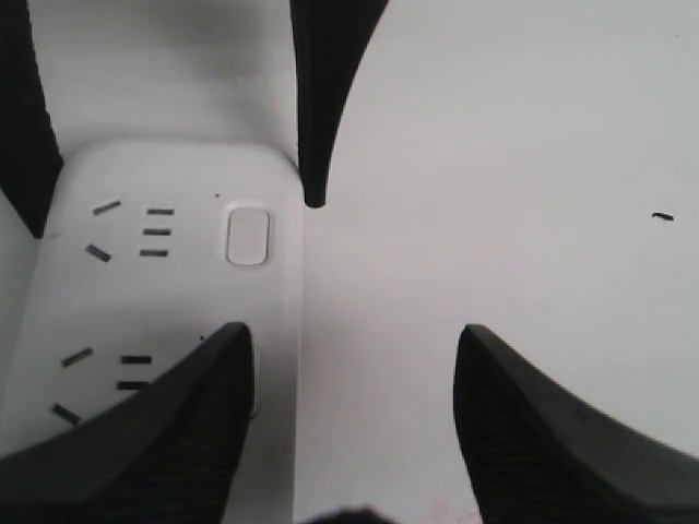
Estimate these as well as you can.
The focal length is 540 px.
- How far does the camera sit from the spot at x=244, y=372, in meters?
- 0.109 meters.
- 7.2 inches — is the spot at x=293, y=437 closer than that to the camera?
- yep
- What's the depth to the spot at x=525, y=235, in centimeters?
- Maybe 19.5 centimeters.
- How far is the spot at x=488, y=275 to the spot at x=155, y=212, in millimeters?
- approx 110 millimeters
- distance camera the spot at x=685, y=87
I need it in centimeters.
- About 23.1 centimeters from the camera.
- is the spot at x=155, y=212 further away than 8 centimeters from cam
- yep
